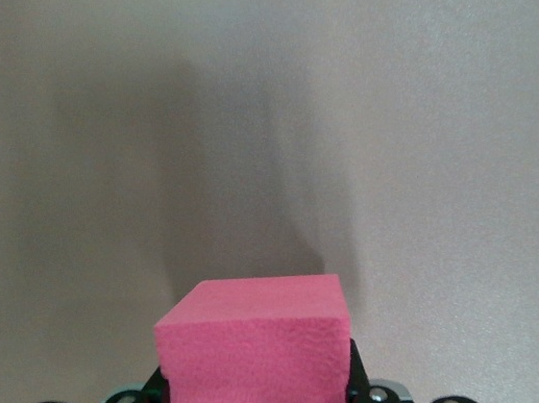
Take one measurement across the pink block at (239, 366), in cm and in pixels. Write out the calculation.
True span: about 5.6 cm
Edges: (161, 366), (348, 366)
Apparent span = 348 - 161 = 187 px
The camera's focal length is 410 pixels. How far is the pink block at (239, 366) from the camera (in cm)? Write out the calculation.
Distance from the camera = focal length * true span / apparent span = 410 * 5.6 / 187 = 12.3 cm
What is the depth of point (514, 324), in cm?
18.6
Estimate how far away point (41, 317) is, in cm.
21.7
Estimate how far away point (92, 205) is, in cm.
21.6
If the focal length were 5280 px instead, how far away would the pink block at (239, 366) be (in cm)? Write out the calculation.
Distance from the camera = focal length * true span / apparent span = 5280 * 5.6 / 187 = 158.1 cm
